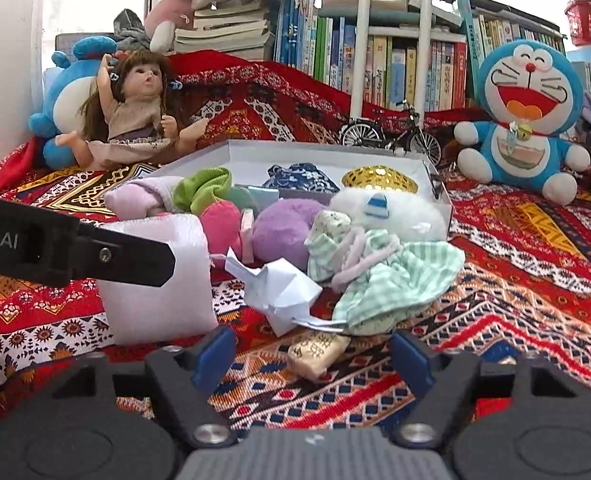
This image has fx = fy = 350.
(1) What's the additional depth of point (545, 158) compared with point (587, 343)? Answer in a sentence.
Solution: With point (587, 343) set to zero depth, point (545, 158) sits at 10.3 inches.
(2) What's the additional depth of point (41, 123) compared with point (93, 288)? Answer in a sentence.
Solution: With point (93, 288) set to zero depth, point (41, 123) sits at 10.6 inches.
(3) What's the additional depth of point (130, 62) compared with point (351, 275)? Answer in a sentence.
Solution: With point (351, 275) set to zero depth, point (130, 62) sits at 11.3 inches.
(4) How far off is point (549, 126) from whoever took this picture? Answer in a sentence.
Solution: In camera coordinates, point (549, 126) has a depth of 15.6 inches.
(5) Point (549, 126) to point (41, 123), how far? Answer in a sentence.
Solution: Measured point to point, point (549, 126) and point (41, 123) are 32.5 inches apart.
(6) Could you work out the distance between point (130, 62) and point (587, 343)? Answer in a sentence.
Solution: The real-world distance between point (130, 62) and point (587, 343) is approximately 26.1 inches.
